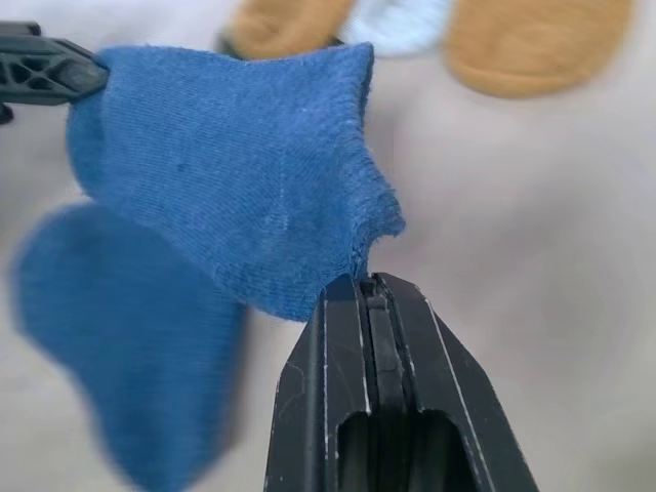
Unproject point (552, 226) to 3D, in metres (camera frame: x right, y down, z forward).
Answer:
(0.081, -0.007, 0.141)

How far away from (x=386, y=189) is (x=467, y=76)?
10.7 cm

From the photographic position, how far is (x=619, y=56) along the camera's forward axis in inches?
6.14

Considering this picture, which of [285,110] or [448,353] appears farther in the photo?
[285,110]

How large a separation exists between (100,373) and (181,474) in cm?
5.8

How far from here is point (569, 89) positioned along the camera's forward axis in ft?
0.52

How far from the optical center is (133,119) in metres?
0.17

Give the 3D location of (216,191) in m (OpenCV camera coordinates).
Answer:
(-0.037, -0.019, 0.143)

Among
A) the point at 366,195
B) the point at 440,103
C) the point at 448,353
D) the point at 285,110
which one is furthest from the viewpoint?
the point at 440,103

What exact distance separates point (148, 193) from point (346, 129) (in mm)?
92

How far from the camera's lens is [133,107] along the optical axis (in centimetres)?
16.5

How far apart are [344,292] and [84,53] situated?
0.589 ft

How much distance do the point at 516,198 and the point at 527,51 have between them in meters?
0.07

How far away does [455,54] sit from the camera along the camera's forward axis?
0.585 ft

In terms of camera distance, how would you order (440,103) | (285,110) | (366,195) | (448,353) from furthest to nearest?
1. (440,103)
2. (285,110)
3. (366,195)
4. (448,353)

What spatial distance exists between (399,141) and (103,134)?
12.8cm

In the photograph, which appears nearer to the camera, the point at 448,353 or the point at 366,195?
the point at 448,353

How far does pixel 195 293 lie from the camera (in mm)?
170

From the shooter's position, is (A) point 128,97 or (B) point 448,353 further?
(A) point 128,97

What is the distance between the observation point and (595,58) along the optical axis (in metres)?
0.16

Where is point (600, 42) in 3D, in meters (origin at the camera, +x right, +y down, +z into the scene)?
(0.110, -0.080, 0.158)

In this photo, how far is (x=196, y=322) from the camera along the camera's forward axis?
0.16m

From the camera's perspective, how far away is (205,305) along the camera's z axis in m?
0.17
